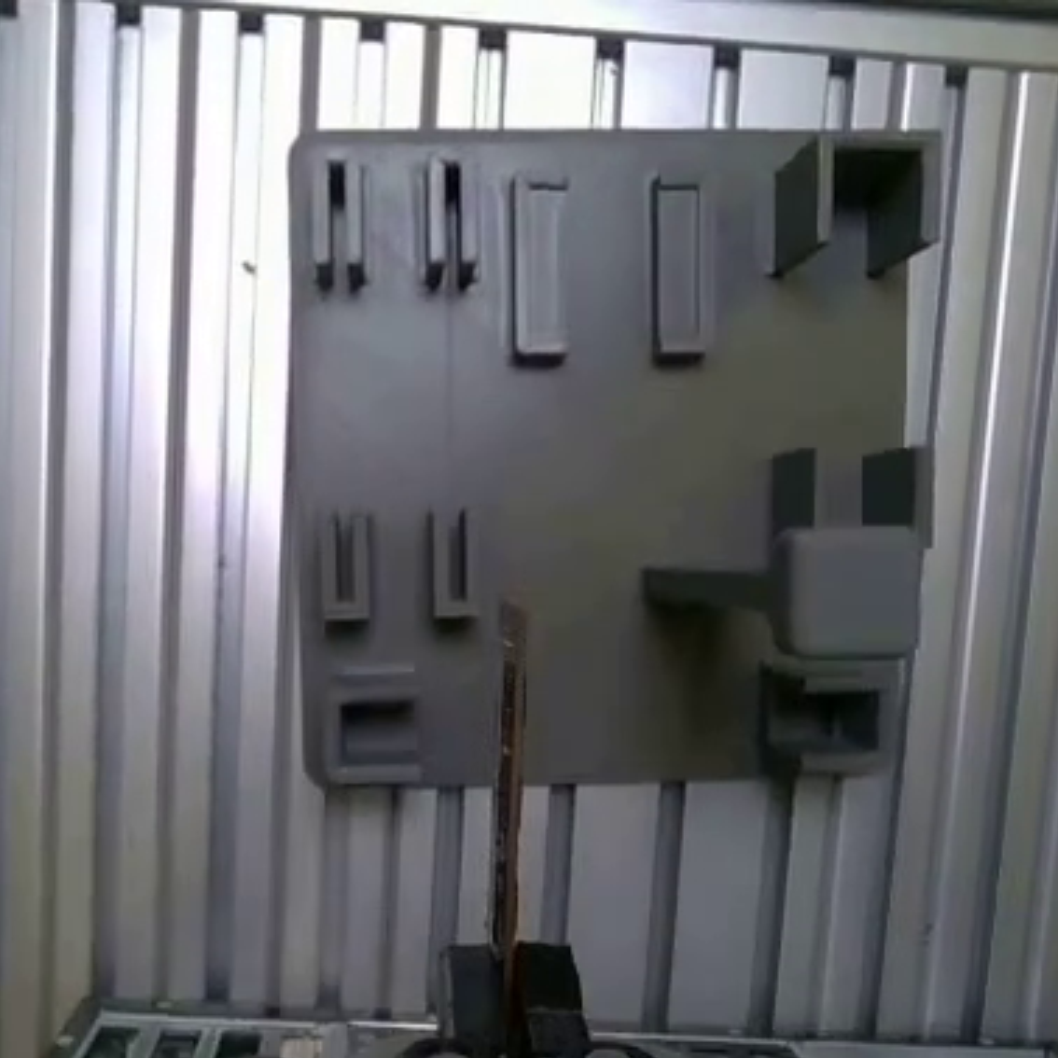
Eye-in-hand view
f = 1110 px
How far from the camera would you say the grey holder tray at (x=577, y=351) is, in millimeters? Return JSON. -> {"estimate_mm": 365}
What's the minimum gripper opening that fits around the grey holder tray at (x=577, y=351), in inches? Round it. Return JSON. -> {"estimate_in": 8}
